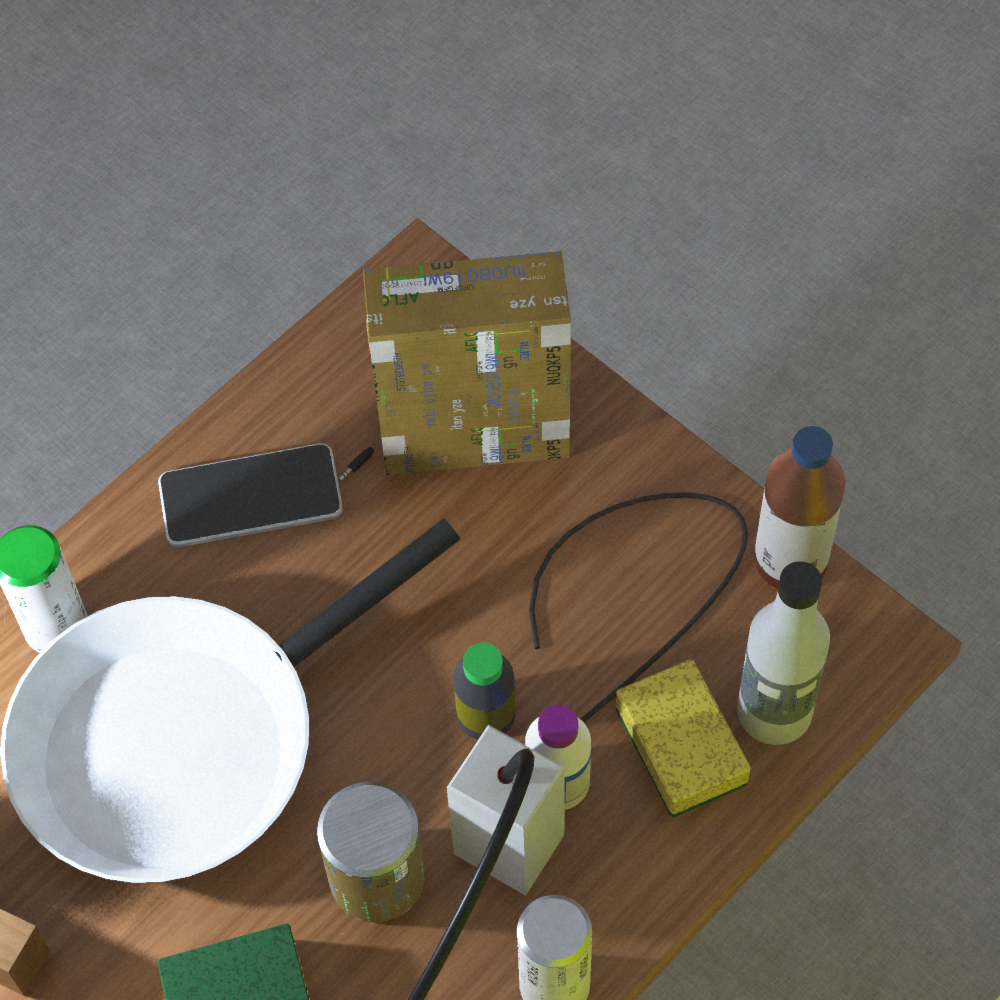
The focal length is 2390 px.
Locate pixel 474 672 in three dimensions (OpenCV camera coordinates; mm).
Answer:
(-19, 131, 1810)

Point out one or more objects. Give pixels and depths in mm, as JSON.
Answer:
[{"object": "can", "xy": [554, 950], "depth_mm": 1671}, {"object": "bottle", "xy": [564, 748], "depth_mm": 1781}]

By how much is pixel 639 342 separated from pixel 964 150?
1.666ft

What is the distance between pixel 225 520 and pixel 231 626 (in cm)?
11.5

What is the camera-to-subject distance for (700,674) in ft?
6.169

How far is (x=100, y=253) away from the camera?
299.0 cm

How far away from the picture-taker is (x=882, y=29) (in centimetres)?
313.4

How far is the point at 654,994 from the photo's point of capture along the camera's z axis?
99.29 inches

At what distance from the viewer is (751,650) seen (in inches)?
70.08

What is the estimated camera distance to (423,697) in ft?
6.272

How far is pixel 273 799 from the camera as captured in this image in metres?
1.853

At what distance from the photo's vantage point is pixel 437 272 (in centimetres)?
184.7

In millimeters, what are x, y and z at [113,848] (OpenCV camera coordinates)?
(-300, 271, 1852)

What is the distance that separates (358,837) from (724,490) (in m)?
0.464

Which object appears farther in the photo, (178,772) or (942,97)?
(942,97)

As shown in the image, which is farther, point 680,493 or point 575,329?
point 575,329

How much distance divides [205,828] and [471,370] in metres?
0.414

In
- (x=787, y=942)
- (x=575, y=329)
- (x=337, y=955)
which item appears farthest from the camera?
(x=575, y=329)
